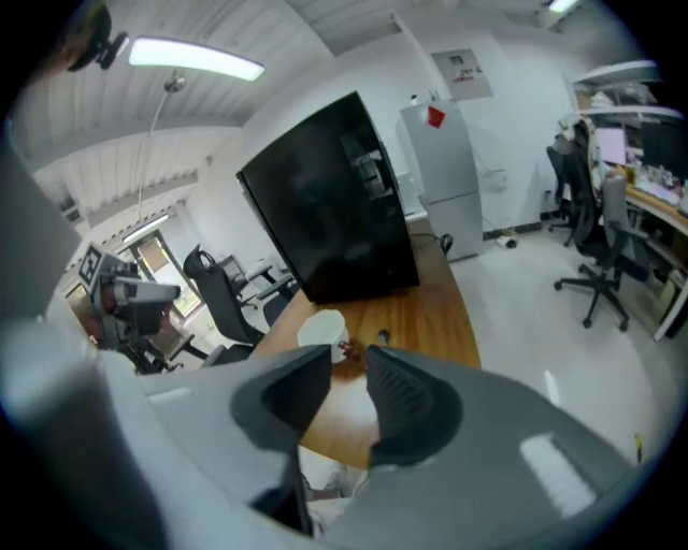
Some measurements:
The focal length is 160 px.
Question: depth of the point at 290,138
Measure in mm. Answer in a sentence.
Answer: The point at 290,138 sits about 281 mm away.

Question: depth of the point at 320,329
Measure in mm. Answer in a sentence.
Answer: The point at 320,329 sits about 359 mm away.

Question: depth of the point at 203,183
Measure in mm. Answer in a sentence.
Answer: The point at 203,183 sits about 2562 mm away.

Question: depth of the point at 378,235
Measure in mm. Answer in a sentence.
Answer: The point at 378,235 sits about 358 mm away.

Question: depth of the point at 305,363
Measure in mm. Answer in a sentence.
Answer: The point at 305,363 sits about 83 mm away.

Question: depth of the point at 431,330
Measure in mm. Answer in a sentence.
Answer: The point at 431,330 sits about 305 mm away.

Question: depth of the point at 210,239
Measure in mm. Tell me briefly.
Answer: Somewhere near 3392 mm.

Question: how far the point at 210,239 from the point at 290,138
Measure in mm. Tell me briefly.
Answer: Just about 4569 mm.

